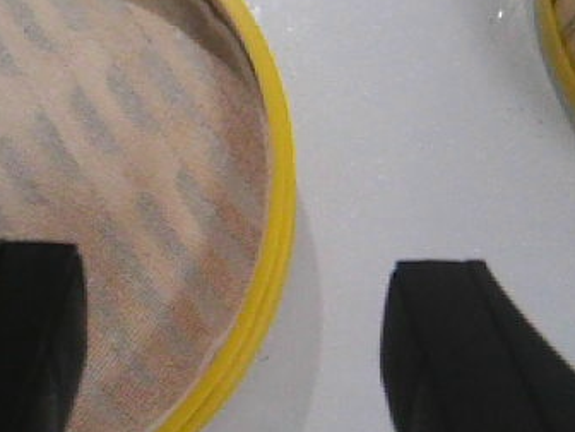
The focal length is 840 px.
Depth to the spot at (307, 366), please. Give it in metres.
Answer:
0.316
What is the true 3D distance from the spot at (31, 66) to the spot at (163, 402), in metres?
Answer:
0.138
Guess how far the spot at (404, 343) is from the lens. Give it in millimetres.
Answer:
104
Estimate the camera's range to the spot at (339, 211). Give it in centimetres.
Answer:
32.8
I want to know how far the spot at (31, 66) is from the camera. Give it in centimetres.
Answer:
32.3
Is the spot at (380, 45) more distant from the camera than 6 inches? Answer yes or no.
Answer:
yes
